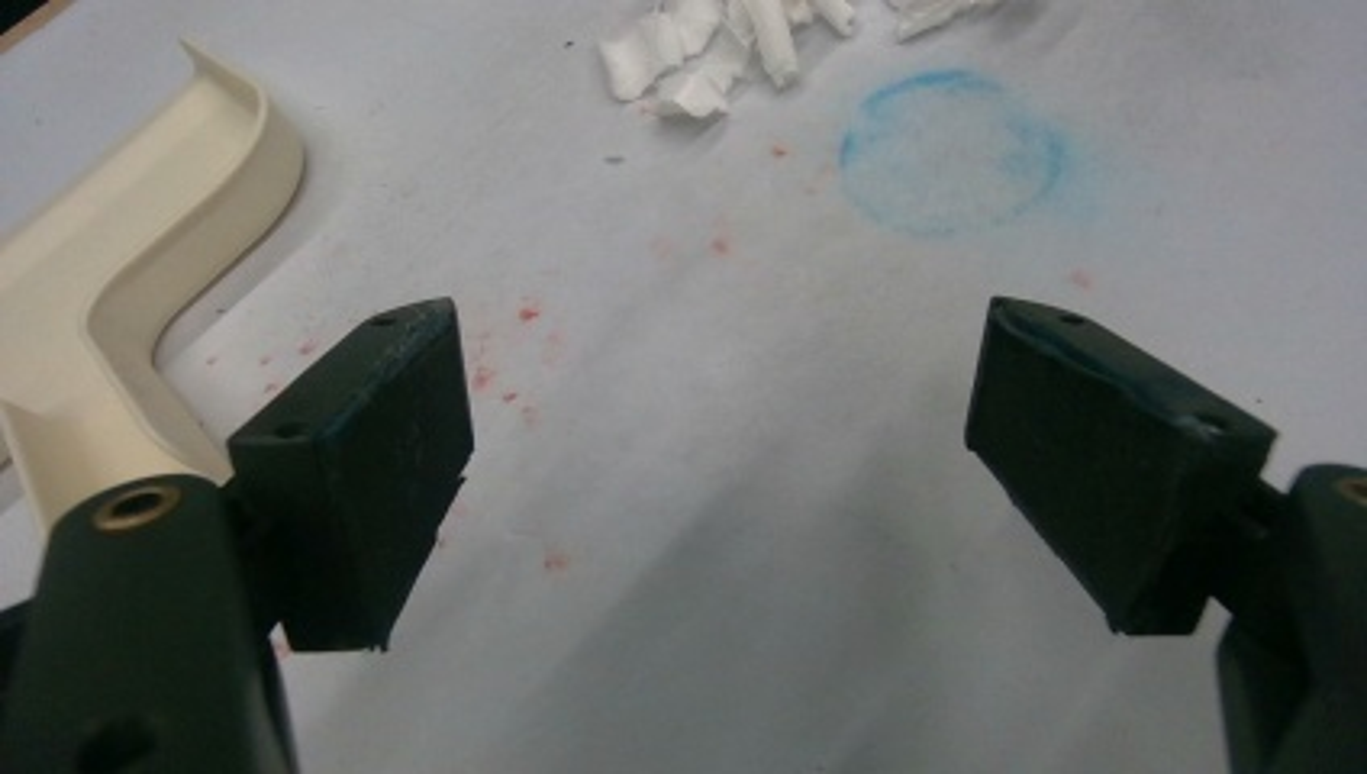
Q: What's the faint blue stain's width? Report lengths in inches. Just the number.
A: 1.7
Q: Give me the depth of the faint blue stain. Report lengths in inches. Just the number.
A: 5.9
